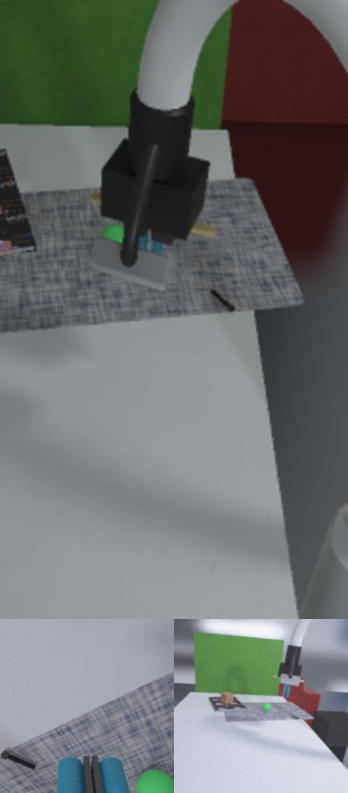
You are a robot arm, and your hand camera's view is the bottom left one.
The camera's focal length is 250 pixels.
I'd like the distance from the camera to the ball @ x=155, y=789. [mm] approx. 278 mm
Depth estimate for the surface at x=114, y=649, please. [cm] approx. 22.3 cm
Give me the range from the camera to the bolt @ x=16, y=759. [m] approx. 0.268 m
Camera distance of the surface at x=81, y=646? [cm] approx. 21.7 cm
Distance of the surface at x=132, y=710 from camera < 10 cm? no
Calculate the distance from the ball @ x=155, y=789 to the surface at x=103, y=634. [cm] approx. 17.3 cm
